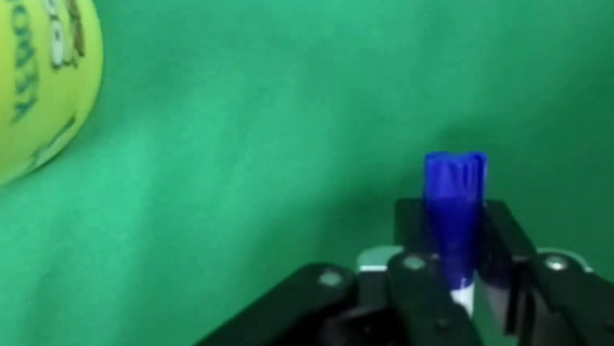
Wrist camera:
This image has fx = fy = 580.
From the lens, the blue marker at pixel (455, 210) is about 16.0 cm away.
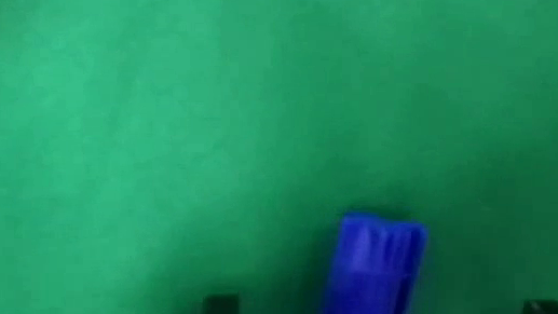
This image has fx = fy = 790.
From the lens, the surface at (399, 196) is about 16.5 cm away.
